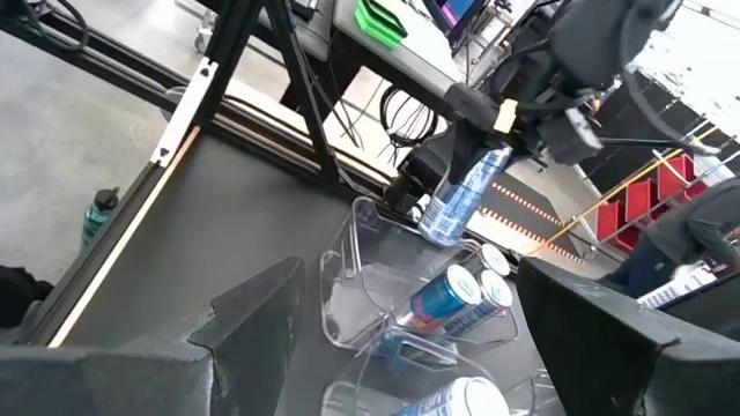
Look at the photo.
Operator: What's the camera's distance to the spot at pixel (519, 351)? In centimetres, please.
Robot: 66.8 centimetres
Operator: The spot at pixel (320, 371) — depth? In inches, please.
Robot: 16.4 inches
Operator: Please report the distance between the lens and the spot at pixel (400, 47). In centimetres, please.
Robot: 93.6 centimetres
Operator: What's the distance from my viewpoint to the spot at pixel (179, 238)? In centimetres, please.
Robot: 42.3 centimetres
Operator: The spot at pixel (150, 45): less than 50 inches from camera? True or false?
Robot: False
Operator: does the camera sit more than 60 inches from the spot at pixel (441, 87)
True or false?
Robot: False
